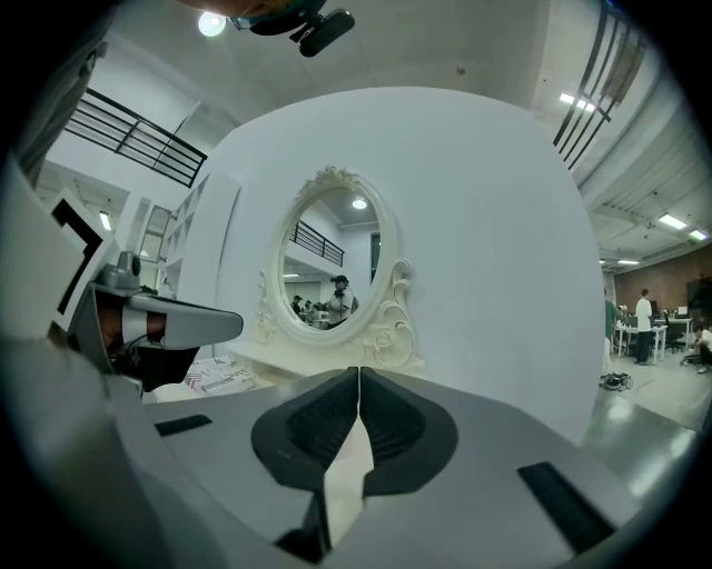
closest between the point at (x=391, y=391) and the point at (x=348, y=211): The point at (x=391, y=391)
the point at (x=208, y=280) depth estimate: 840 millimetres
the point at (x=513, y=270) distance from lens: 390 millimetres
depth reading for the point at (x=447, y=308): 448 millimetres
